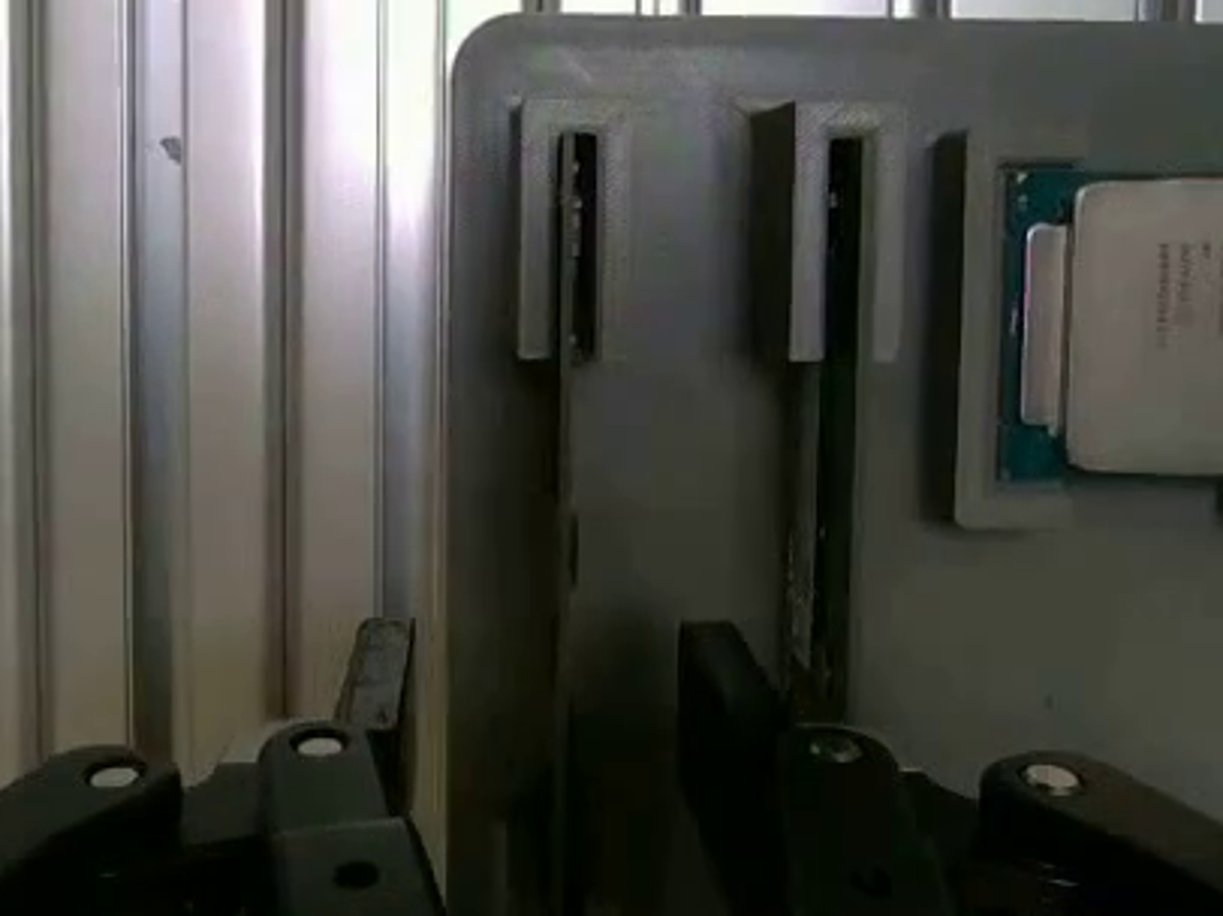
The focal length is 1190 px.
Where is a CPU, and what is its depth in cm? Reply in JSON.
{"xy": [1197, 317], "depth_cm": 16.6}
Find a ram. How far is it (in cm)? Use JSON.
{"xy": [567, 583], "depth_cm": 17.9}
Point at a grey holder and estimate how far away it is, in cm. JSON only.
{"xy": [700, 70], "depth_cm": 17.8}
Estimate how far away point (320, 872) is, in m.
0.084
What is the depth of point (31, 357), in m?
0.190
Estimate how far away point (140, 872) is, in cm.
9.4
